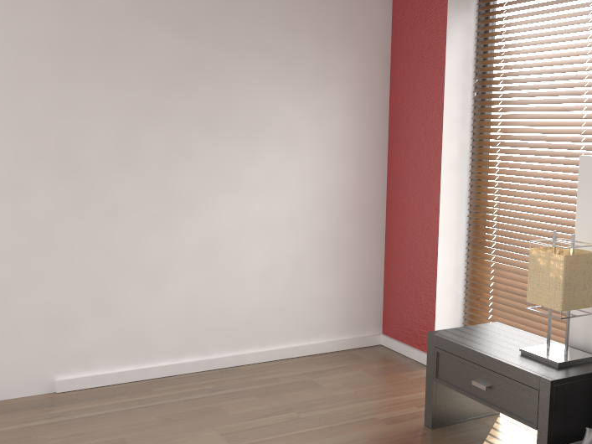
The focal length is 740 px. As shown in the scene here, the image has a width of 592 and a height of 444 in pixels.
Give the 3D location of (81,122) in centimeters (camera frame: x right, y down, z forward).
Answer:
(-101, -47, 353)

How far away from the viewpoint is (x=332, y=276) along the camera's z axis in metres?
4.28

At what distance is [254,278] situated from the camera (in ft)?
13.3

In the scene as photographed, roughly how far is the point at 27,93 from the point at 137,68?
0.53 metres

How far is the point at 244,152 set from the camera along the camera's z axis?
12.9 ft

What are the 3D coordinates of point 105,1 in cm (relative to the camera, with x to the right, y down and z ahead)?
(-89, -104, 351)

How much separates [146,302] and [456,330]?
156cm

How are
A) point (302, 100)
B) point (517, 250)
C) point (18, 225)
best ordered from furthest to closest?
point (302, 100), point (517, 250), point (18, 225)

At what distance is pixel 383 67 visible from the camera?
4.27 metres

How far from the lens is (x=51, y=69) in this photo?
11.3 feet

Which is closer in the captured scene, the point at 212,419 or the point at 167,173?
the point at 212,419

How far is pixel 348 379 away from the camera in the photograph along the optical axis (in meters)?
3.86

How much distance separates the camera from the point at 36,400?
350 cm

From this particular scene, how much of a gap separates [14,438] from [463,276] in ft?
7.83

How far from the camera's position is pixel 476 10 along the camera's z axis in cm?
391

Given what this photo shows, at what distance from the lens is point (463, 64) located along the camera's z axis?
392 cm

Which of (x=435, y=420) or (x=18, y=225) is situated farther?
(x=18, y=225)

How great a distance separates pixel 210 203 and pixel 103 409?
114 centimetres

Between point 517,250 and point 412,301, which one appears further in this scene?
point 412,301

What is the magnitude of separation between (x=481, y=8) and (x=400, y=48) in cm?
52

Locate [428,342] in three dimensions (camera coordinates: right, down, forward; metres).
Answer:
(0.57, 0.52, 3.21)

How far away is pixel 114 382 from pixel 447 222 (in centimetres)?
192

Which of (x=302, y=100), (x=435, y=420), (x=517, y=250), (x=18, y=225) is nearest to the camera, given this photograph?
(x=435, y=420)
